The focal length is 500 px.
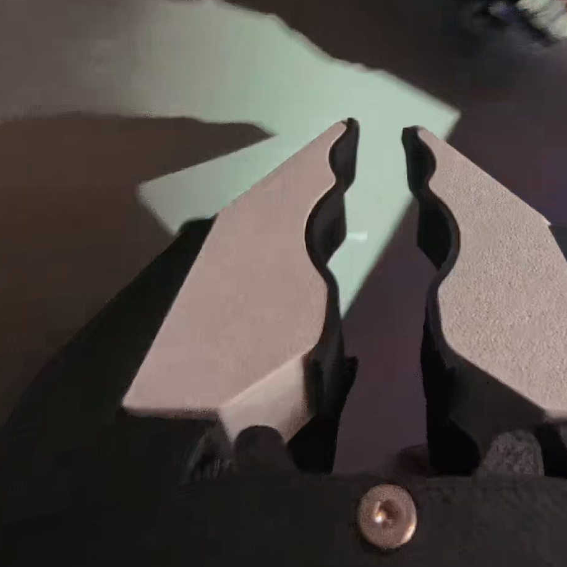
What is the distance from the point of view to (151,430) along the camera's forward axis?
72 millimetres

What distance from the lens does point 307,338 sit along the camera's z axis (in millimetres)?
77

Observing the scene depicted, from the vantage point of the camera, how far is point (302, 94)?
0.173m

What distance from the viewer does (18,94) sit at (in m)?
0.194
